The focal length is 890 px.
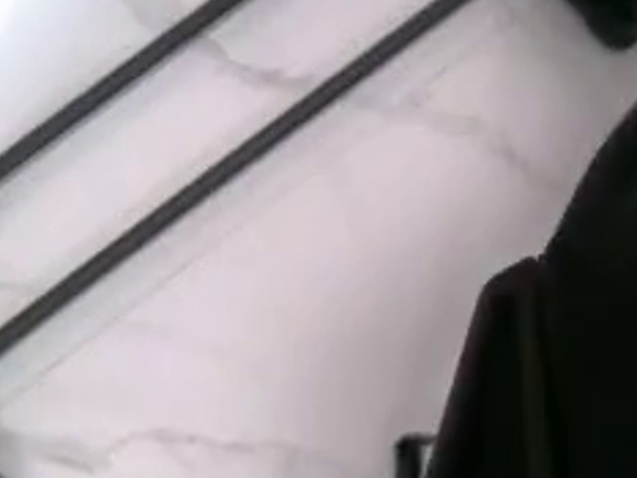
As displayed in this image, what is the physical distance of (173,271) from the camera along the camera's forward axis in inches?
33.82

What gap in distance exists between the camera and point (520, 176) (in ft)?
2.66

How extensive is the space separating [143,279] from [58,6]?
29.9cm

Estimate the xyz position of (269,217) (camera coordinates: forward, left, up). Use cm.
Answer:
(85.4, 4.1, 1.8)

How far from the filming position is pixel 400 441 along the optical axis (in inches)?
27.87

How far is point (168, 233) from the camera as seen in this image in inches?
34.33

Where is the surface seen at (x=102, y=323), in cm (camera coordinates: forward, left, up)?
(86.0, 19.3, -8.0)

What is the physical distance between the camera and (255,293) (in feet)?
2.74

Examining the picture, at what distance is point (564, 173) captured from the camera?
2.616 feet

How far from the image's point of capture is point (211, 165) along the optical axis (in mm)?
882

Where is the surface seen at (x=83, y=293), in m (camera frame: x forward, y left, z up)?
(0.873, 0.212, -0.053)

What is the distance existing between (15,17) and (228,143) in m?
0.26

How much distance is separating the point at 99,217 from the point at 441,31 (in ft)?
1.21

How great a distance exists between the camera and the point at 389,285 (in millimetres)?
809

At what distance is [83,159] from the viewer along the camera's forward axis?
2.988 ft

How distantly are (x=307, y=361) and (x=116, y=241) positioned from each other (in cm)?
21.9

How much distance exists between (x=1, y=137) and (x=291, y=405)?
1.302 ft

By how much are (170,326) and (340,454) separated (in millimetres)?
198
